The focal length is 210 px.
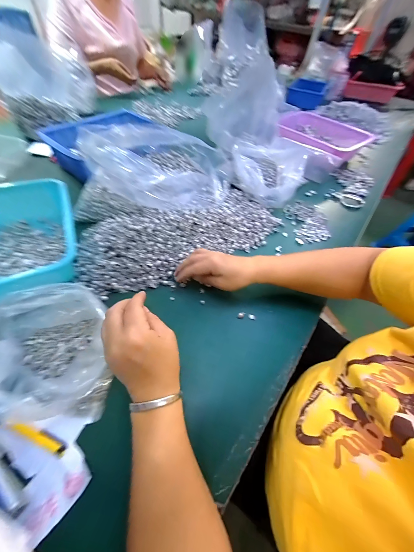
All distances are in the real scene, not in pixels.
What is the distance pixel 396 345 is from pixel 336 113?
0.957m

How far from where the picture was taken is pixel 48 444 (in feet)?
0.787

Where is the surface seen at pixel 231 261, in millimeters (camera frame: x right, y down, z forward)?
(41, -23, 341)

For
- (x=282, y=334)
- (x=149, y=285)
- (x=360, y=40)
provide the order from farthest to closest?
1. (x=360, y=40)
2. (x=149, y=285)
3. (x=282, y=334)

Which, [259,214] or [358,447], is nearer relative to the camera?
[358,447]

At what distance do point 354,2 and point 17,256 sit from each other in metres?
1.960

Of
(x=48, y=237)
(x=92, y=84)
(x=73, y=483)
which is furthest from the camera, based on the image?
(x=92, y=84)

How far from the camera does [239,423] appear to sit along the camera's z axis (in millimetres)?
269

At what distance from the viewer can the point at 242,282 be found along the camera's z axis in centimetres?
33.8

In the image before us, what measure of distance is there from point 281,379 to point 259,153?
1.863 ft

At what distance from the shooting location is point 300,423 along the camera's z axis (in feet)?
0.716

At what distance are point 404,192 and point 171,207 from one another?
221.6cm

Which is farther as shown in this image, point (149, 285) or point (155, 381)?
point (149, 285)

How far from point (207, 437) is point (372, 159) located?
3.123ft

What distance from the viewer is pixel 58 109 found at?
2.158 ft

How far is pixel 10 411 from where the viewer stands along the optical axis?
214 millimetres

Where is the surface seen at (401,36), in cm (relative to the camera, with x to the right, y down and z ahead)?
(91.8, -112.9, 97.0)

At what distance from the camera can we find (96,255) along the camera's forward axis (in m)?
0.379

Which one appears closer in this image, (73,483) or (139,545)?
(139,545)

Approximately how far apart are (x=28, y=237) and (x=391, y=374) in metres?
0.613

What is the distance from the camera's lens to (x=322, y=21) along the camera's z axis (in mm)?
1208

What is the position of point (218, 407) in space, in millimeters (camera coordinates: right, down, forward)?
(15, 177, 277)

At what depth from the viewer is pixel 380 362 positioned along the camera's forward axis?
0.730ft
